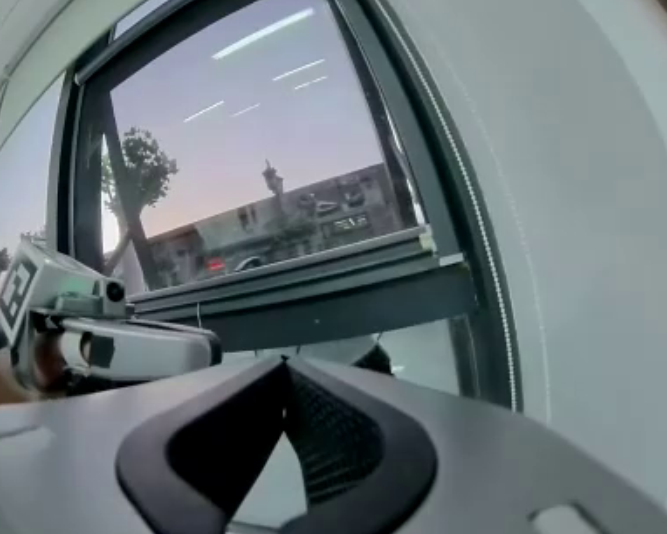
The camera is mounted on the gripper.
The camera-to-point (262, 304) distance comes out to 39.6 centimeters.
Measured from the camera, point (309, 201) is 45.4 centimeters away.
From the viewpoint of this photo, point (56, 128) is 45.0 centimeters away.
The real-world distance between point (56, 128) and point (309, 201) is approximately 82.0 centimeters.
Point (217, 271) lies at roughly 47.3 centimeters from the camera.
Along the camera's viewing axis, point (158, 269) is 49.1 centimeters out.
